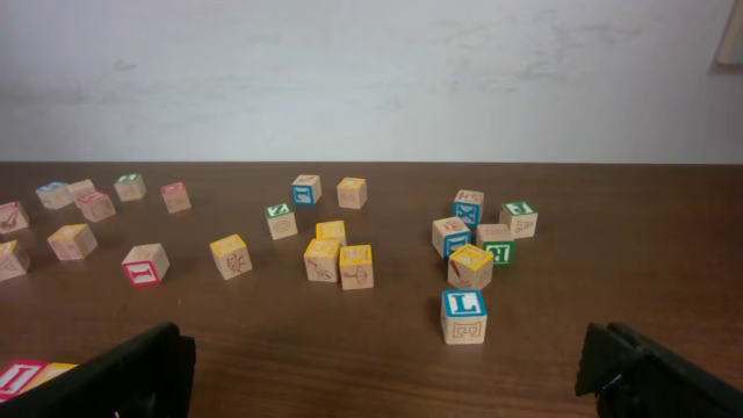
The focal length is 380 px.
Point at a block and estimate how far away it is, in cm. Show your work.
Pixel: (462, 303)
Endpoints: (464, 290), (464, 343)
Size in pixels = 343 - 290 = 53 px
Physical size ~ 4.1 cm
Distance = focal length * physical size / size in pixels = 380 * 4.1 / 53 = 29.4 cm
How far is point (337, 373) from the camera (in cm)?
28.5
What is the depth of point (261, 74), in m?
0.60
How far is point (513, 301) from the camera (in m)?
0.34
